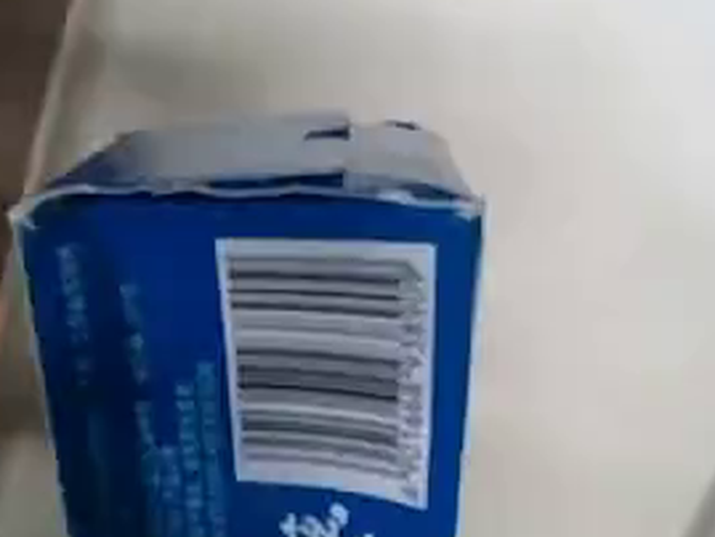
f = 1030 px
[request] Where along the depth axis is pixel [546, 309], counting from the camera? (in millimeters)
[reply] ~341 millimetres
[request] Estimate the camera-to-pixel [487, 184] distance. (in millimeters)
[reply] ~331 millimetres
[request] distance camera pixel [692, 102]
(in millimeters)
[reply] ~321 millimetres
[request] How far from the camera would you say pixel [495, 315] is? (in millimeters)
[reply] ~343 millimetres
